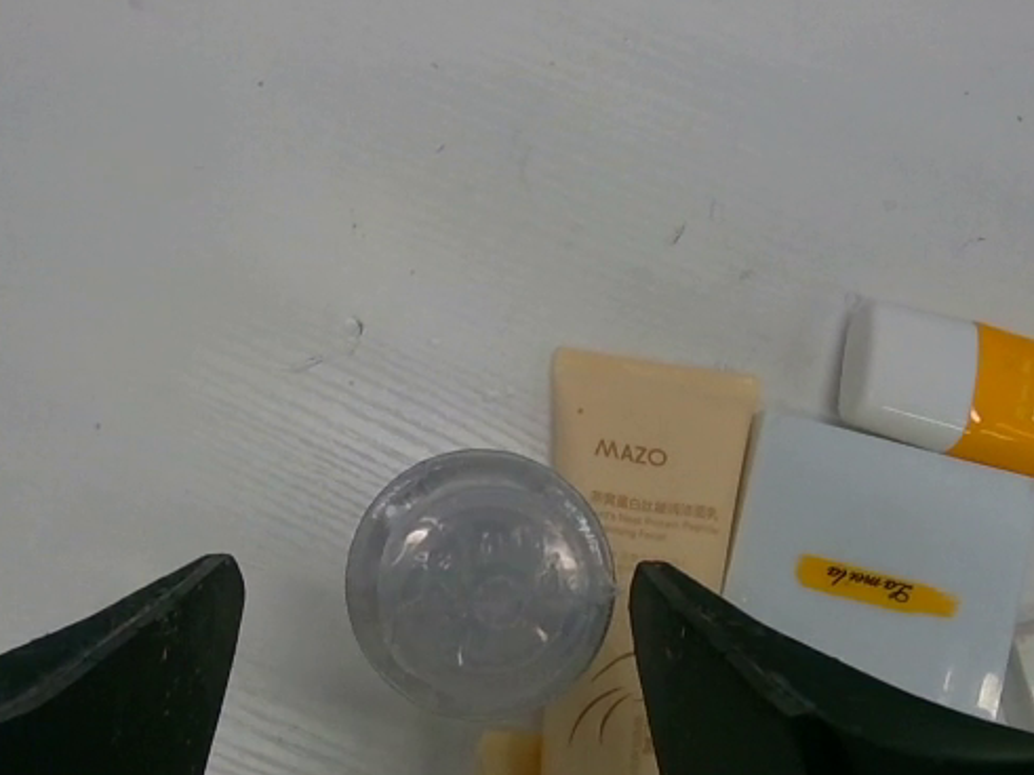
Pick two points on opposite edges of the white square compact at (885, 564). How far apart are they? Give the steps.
True size ≈ 7.2 cm
Opposite edges: (738, 525), (1017, 600)
Size in the image = √((1017 - 738)² + (600 - 525)²) = 289 px
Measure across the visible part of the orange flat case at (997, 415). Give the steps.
True size ≈ 3.4 cm
Opposite edges: (984, 463), (1020, 335)
Size in the image = √((1020 - 984)² + (463 - 335)²) = 133 px
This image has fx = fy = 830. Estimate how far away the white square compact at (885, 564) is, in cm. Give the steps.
Distance = focal length × true size / size in the image = 830 × 7.2 / 289 = 20.7 cm
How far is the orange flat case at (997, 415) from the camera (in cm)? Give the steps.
Distance = focal length × true size / size in the image = 830 × 3.4 / 133 = 21.2 cm
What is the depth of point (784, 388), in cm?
21.6
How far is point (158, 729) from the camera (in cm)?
11.3
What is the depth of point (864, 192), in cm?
22.4
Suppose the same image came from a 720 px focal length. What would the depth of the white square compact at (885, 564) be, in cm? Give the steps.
Distance = focal length × true size / size in the image = 720 × 7.2 / 289 = 17.9 cm
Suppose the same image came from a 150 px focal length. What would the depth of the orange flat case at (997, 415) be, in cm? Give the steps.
Distance = focal length × true size / size in the image = 150 × 3.4 / 133 = 3.8 cm
